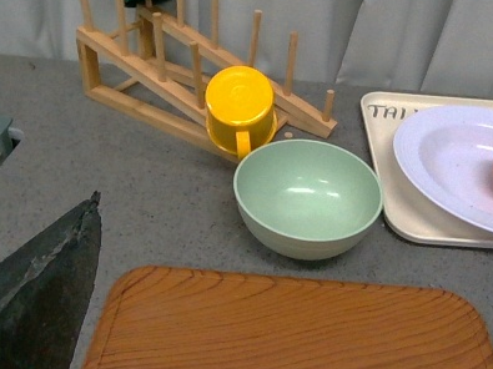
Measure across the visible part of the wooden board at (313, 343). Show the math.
True size ≈ 30.6 cm
Edges: (91, 343), (489, 343)
Size in the image = 489 - 91 = 398 px
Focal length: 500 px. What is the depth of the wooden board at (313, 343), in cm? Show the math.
Distance from the camera = focal length · true size / size in the image = 500 · 30.6 / 398 = 38.4 cm
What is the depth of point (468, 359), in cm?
37.6
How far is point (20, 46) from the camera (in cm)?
75.2
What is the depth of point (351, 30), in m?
0.704
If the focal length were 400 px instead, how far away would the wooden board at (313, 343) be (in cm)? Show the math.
Distance from the camera = focal length · true size / size in the image = 400 · 30.6 / 398 = 30.8 cm
